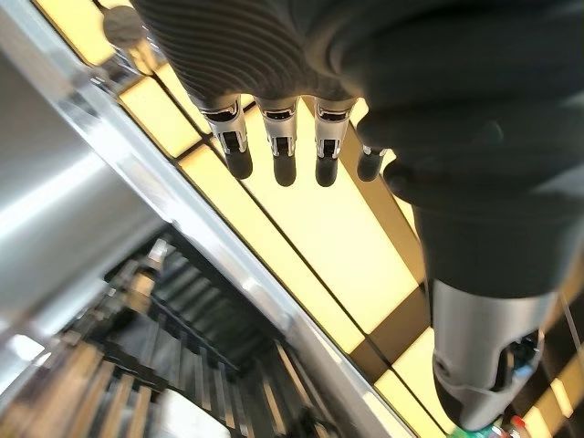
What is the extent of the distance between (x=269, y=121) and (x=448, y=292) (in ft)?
0.351

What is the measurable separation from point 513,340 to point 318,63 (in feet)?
0.281

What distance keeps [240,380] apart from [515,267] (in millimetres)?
361

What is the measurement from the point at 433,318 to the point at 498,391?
37 millimetres

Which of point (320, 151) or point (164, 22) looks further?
point (320, 151)

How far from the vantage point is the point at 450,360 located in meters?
0.091

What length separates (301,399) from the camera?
0.277 m

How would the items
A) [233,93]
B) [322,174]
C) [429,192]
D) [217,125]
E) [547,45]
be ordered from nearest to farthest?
[547,45] < [429,192] < [233,93] < [217,125] < [322,174]

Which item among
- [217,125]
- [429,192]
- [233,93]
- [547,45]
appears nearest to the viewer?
[547,45]

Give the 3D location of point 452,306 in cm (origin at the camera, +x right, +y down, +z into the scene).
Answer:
(4.1, 1.9, 7.6)

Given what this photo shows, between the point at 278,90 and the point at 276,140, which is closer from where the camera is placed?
the point at 278,90

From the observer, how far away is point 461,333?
80mm

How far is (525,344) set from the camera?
90 mm

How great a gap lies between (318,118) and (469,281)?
0.341 feet

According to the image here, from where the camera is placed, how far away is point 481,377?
0.293 feet

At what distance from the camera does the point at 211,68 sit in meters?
0.075

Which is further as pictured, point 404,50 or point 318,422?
point 318,422

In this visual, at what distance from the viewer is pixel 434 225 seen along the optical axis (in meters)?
0.066

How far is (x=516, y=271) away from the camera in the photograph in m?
0.061

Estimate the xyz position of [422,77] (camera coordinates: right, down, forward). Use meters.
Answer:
(0.021, -0.027, 0.048)

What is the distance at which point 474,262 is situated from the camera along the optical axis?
64mm

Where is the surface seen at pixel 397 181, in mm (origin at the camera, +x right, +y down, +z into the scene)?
(23, -12, 65)
